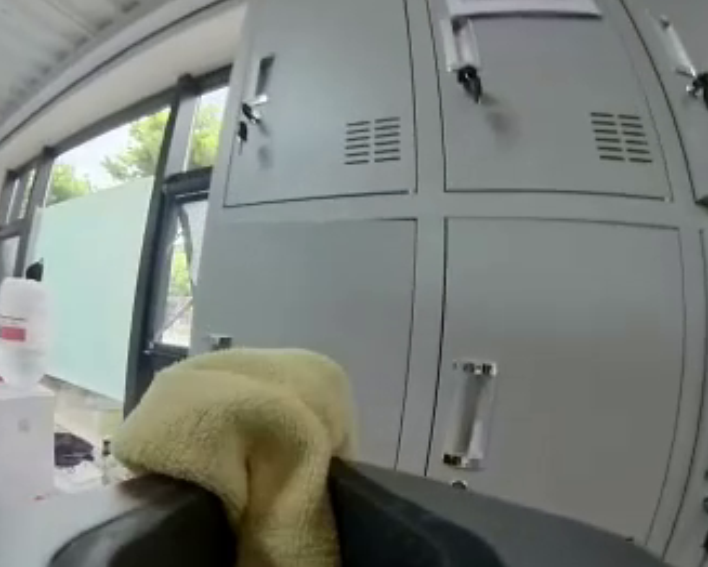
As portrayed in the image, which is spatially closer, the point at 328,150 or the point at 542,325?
the point at 542,325

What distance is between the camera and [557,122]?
339mm

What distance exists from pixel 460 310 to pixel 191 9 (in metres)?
1.832

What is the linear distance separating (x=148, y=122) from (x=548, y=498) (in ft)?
7.775

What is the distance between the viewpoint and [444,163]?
0.366 metres

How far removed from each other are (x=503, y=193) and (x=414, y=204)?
9.6 centimetres

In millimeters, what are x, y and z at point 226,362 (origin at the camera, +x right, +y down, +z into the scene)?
(-40, 26, 97)

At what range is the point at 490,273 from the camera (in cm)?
33.2

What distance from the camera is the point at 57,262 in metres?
1.744

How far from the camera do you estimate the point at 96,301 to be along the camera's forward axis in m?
1.552

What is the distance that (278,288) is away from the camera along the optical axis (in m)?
0.382

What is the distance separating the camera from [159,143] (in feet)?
5.250

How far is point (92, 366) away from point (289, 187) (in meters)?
1.928

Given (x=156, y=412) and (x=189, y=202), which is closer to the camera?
(x=156, y=412)

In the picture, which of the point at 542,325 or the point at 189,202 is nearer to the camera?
the point at 542,325

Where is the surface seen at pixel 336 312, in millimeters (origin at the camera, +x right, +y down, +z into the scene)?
(-19, 32, 362)

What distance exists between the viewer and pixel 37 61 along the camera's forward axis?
54.41 inches
